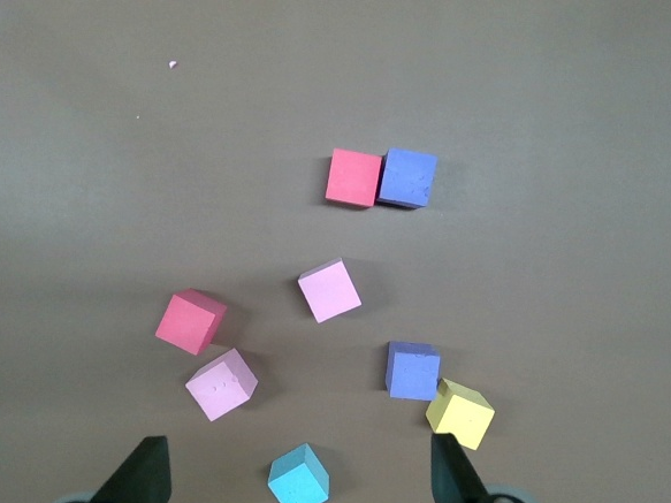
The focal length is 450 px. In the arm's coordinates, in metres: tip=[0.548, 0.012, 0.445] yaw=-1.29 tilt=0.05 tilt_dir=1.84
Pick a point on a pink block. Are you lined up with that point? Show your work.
Pink block: at (328, 290)
Spot straight below the gripper: (333, 290)
Offset right in the picture ≈ -0.005 m
Offset up in the picture ≈ 0.000 m
Picture right, in the arm's axes = (cos(yaw), sin(yaw)) = (cos(-1.29), sin(-1.29)) = (0.277, -0.961)
Picture up, in the arm's axes = (-sin(yaw), cos(yaw)) = (0.961, 0.277)
Move = offset right · picture right + offset up · picture up = -0.005 · (0.277, -0.961) + 0.000 · (0.961, 0.277) = (-0.001, 0.005) m
Goal = tip + move = (0.548, 0.012) + (-0.001, 0.005) = (0.547, 0.017) m
Length of the move = √((-0.001)² + 0.005²) = 0.005 m
Lined up (within 0.02 m)? 0.005 < 0.02, so yes
